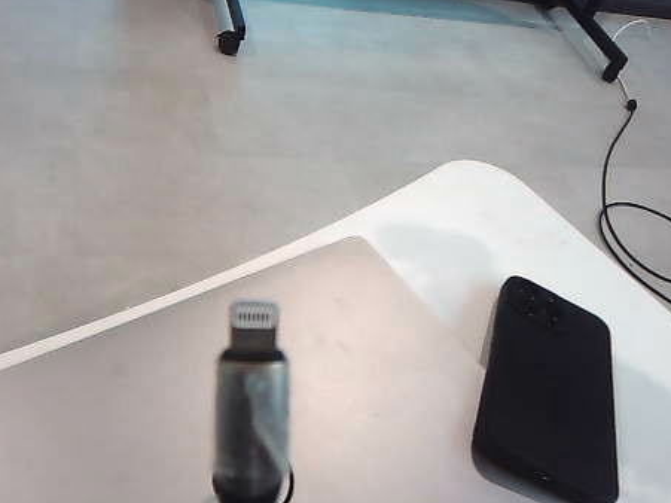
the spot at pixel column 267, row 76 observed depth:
6ft
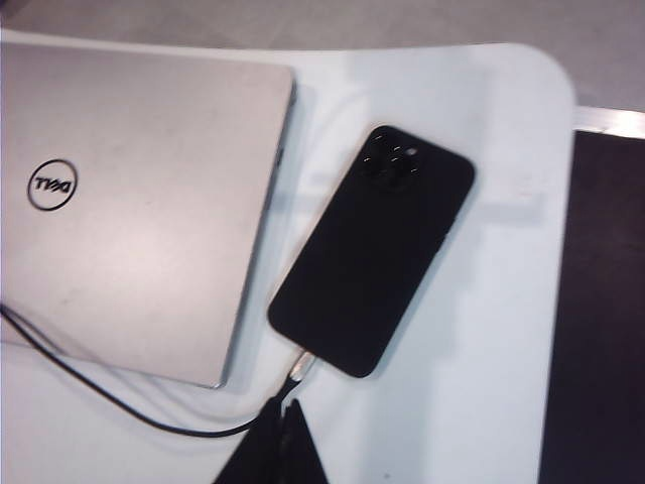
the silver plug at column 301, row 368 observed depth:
1ft
